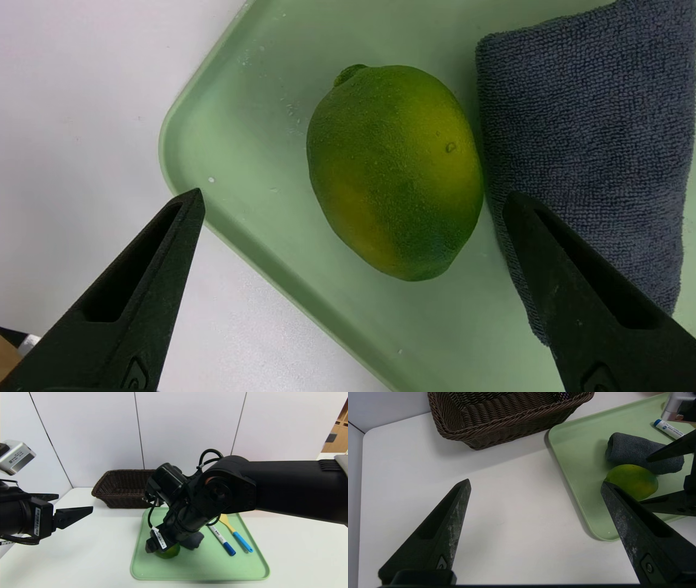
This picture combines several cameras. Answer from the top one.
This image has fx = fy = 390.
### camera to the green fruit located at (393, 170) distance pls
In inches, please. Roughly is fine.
The green fruit located at (393, 170) sits 5 in from the camera.

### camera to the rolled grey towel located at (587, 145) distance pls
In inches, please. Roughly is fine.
The rolled grey towel located at (587, 145) sits 5 in from the camera.

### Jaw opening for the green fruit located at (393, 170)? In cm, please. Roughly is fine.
The true width of the green fruit located at (393, 170) is 6 cm.

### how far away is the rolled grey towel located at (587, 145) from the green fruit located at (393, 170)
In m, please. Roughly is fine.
The green fruit located at (393, 170) and the rolled grey towel located at (587, 145) are 0.07 m apart.

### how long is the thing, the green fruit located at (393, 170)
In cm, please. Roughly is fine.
Along its longest axis, the green fruit located at (393, 170) measures 8 cm.

